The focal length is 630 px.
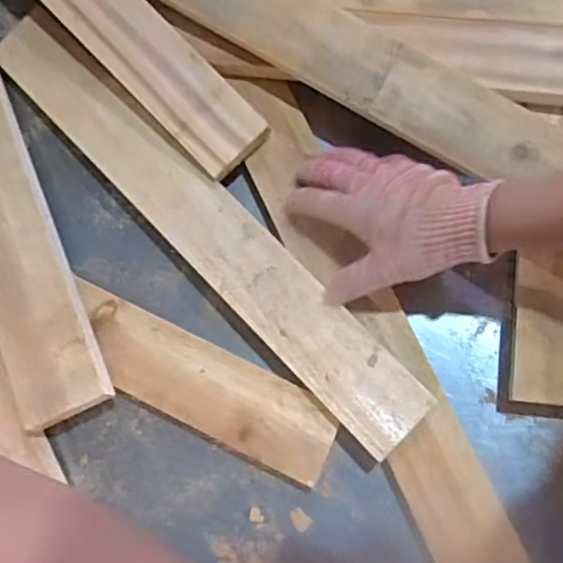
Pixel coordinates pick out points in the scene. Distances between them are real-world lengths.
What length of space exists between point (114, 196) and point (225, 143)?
0.127 m

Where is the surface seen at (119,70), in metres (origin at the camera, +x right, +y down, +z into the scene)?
(-0.145, -0.193, 0.593)

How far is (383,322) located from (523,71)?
254 mm

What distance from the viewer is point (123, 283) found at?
593mm

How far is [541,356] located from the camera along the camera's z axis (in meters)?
0.500

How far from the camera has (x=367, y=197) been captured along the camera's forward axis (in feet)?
1.620

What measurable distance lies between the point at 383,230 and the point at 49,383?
0.964 ft

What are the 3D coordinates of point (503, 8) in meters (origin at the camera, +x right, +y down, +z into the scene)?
(0.203, -0.248, 0.547)

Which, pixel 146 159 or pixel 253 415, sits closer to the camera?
pixel 253 415

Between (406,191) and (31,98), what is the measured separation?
1.280ft

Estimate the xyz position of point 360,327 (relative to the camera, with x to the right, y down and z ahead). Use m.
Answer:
(0.067, 0.039, 0.519)

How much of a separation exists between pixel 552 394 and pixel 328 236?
22.9 centimetres

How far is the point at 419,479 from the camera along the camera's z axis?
0.502 metres

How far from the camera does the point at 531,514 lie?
0.501m

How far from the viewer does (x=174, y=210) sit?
57.0 cm

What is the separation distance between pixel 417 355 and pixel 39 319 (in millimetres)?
317

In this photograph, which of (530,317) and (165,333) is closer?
(530,317)

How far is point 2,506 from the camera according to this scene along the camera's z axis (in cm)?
25.1

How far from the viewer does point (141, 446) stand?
1.827ft

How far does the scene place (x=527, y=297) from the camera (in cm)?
51.5

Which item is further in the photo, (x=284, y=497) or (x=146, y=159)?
(x=146, y=159)
